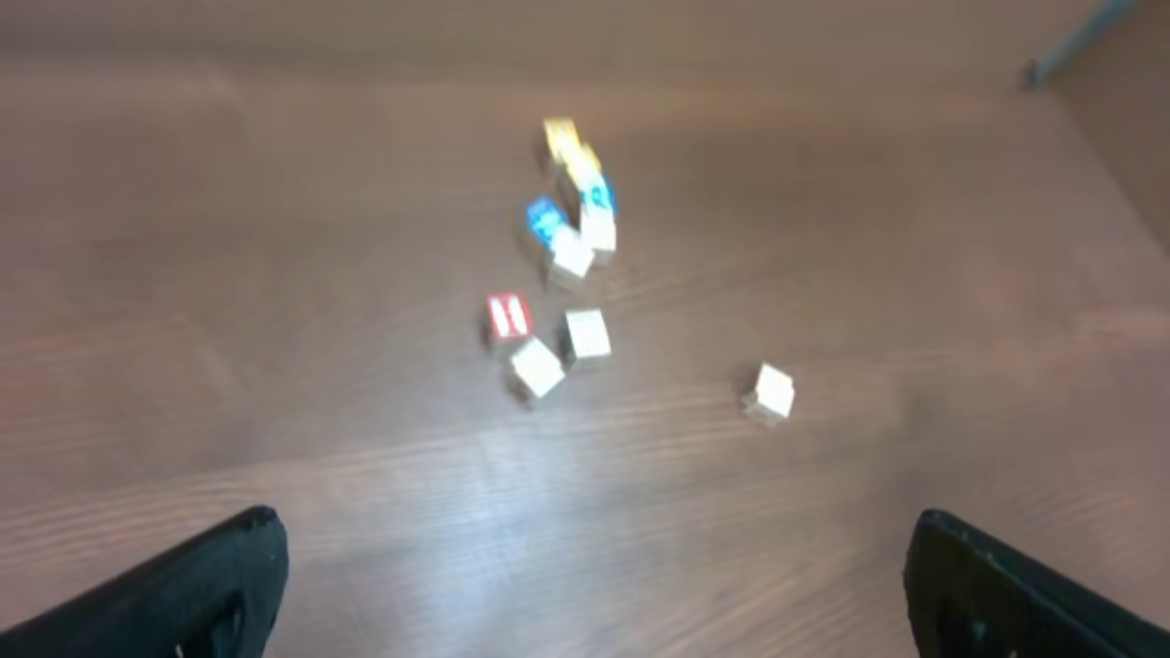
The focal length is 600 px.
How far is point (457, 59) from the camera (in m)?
0.594
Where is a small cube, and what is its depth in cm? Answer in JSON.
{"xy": [770, 399], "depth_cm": 50.1}
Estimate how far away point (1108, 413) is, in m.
0.643
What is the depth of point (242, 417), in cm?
41.4
